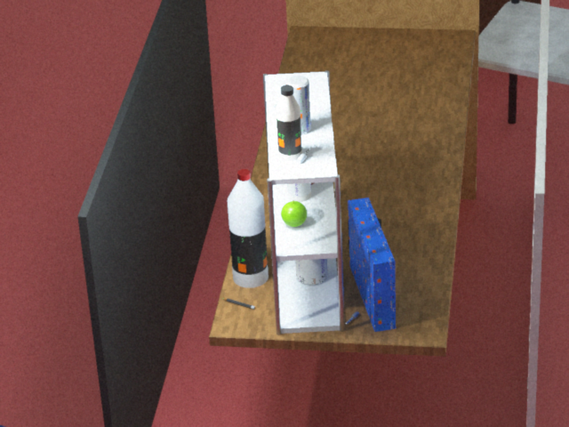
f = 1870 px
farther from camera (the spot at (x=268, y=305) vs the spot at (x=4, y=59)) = spot at (x=4, y=59)
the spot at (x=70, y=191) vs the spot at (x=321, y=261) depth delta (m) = 1.6
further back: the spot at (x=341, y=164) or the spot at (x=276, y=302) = spot at (x=341, y=164)
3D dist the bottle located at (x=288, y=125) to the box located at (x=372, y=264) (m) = 0.4
